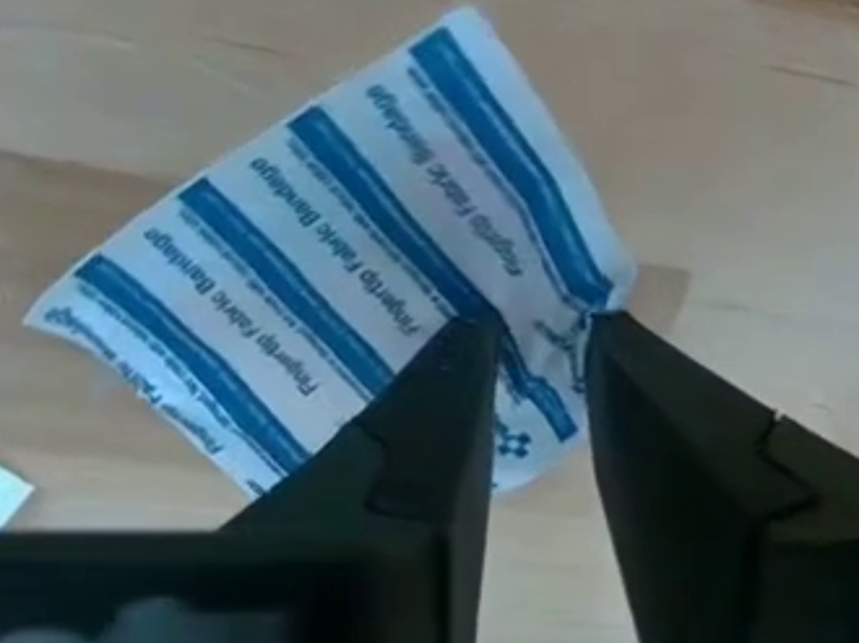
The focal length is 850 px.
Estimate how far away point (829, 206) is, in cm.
10.2
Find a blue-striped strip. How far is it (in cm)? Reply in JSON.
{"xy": [100, 272], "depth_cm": 9.5}
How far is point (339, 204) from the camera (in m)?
0.094
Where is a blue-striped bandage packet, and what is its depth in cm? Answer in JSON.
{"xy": [402, 214], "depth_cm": 9.6}
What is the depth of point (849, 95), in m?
0.095
